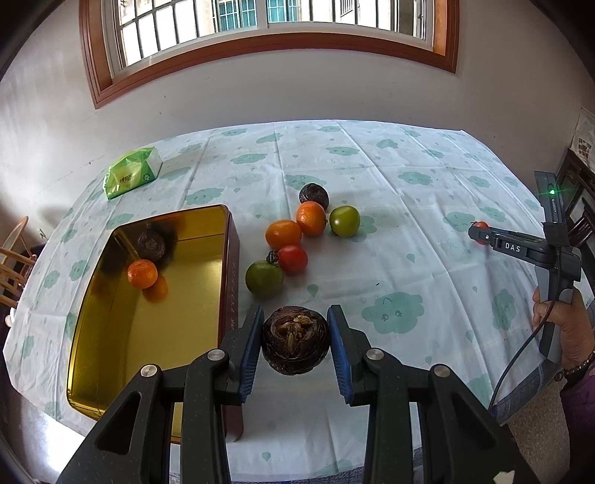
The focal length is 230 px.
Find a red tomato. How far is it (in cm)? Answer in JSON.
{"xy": [292, 256], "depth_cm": 22.6}
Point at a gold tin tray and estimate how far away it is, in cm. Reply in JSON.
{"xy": [122, 331], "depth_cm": 19.5}
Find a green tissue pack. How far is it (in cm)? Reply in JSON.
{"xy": [139, 167], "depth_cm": 36.6}
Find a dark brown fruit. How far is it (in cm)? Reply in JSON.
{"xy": [151, 247], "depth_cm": 24.5}
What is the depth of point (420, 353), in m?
0.175
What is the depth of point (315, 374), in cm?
17.3
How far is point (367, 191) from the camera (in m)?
0.328
